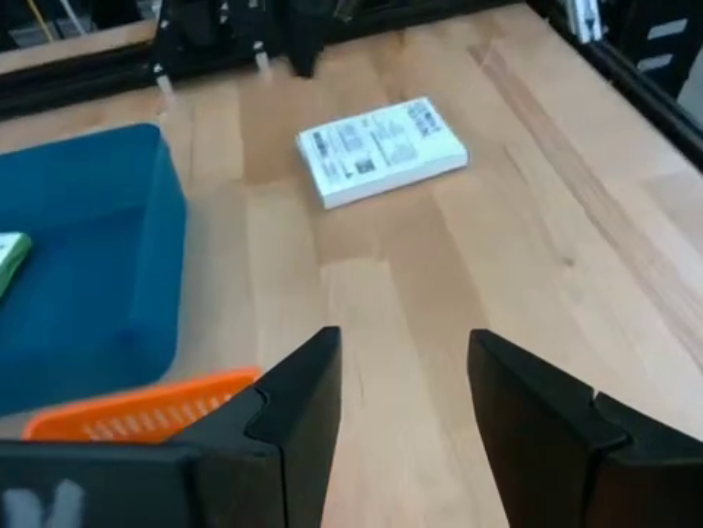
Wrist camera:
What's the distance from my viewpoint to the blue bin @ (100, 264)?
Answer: 14.0 in
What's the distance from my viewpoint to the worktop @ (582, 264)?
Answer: 11.8 in
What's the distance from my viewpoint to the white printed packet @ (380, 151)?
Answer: 14.6 in
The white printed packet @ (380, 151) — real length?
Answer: 4.6 in
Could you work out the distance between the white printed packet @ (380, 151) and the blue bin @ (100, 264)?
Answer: 9.0 in
